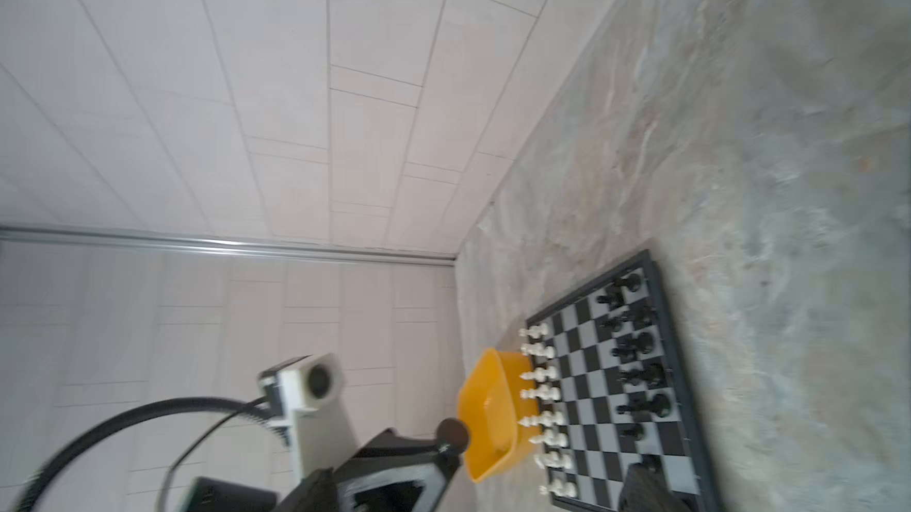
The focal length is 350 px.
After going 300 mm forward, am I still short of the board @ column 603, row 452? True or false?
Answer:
False
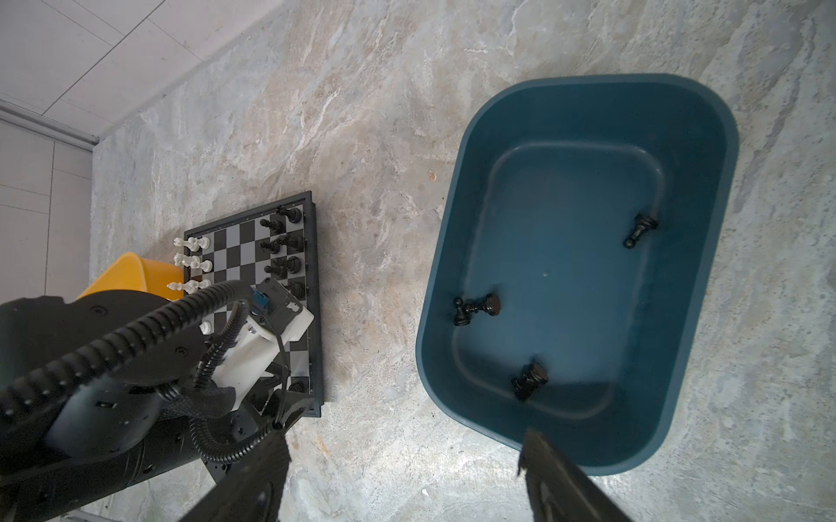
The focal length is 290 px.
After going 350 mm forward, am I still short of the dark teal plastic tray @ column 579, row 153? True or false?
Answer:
False
